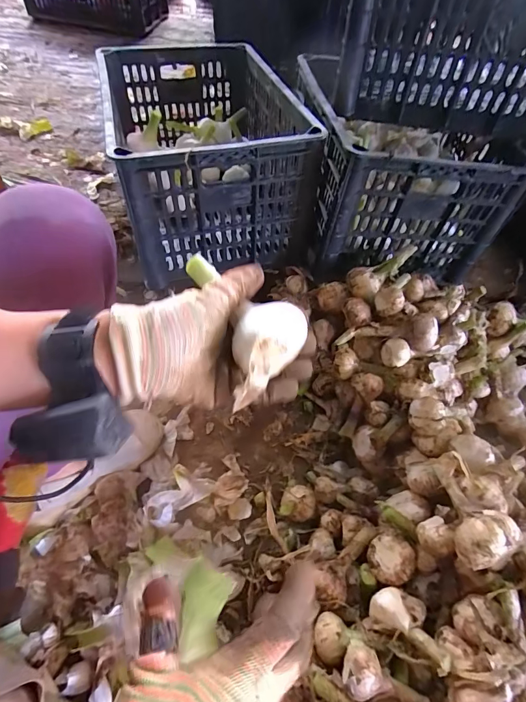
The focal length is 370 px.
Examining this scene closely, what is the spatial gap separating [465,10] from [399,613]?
0.74 m

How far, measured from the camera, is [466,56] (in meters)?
0.52

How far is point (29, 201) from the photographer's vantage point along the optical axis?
1.064 feet

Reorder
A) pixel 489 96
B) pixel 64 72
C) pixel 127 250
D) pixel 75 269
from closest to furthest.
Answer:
pixel 75 269
pixel 489 96
pixel 127 250
pixel 64 72

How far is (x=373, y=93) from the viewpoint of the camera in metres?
0.59

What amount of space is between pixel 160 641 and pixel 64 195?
35.4cm

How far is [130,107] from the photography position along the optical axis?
73.3 cm

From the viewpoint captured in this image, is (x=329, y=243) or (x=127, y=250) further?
(x=127, y=250)

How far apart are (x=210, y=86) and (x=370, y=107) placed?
339 mm

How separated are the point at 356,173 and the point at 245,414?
0.41m

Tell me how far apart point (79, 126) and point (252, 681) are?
1075mm

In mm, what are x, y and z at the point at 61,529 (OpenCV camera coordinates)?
(-267, 237, 496)

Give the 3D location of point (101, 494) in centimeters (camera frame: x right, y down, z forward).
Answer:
(-23.4, 20.8, 54.3)

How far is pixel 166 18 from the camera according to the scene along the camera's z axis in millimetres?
1259

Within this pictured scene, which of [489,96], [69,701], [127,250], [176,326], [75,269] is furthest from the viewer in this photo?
[127,250]

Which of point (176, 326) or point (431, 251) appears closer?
point (176, 326)

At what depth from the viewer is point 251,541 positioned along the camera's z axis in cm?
53.8

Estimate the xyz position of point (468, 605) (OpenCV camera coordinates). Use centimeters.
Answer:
(21.4, 26.5, 39.0)

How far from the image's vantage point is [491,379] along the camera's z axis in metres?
0.64

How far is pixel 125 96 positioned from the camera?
72.3 cm

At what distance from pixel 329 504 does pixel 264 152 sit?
50.7 cm

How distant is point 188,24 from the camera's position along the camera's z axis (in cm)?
126.3

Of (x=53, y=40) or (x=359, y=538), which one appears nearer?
(x=359, y=538)
